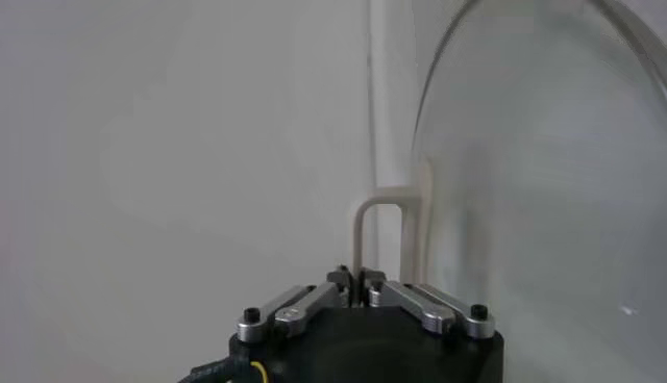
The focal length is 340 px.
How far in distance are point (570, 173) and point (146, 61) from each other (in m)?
0.555

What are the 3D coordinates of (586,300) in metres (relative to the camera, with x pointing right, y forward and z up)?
(0.101, 0.137, -0.043)

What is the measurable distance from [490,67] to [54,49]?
58.4cm

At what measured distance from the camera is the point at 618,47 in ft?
0.380

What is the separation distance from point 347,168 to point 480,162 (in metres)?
0.357

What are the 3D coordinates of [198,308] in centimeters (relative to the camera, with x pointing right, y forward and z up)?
(-23.6, 58.1, -19.4)

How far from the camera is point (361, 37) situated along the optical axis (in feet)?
1.723

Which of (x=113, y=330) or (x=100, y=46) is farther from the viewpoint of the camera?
(x=113, y=330)

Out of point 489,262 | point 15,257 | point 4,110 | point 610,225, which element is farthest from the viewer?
point 15,257

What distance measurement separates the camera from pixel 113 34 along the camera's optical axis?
19.26 inches

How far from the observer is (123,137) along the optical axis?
0.518 metres

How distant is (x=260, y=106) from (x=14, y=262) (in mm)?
459

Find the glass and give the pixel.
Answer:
(543, 186)

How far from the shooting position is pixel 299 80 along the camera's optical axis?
528 millimetres

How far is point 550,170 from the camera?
5.95 inches

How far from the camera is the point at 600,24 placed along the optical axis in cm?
12.1

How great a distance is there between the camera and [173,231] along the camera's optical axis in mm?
553

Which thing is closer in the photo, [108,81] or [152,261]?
[108,81]
